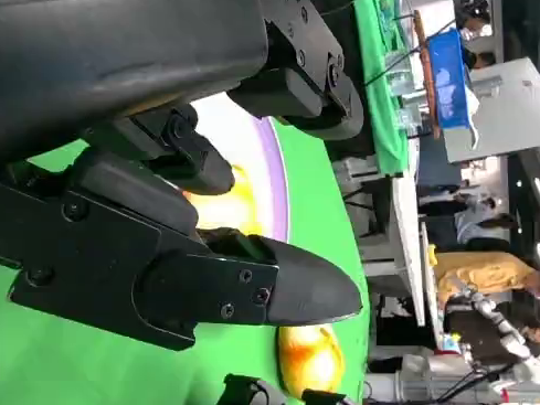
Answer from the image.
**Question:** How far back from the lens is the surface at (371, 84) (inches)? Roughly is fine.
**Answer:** 38 inches

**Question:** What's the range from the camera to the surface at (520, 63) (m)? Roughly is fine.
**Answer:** 1.60 metres

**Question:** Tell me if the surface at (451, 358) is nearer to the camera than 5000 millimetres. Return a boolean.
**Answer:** true

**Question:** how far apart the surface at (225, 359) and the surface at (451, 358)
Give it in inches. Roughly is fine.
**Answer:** 103 inches

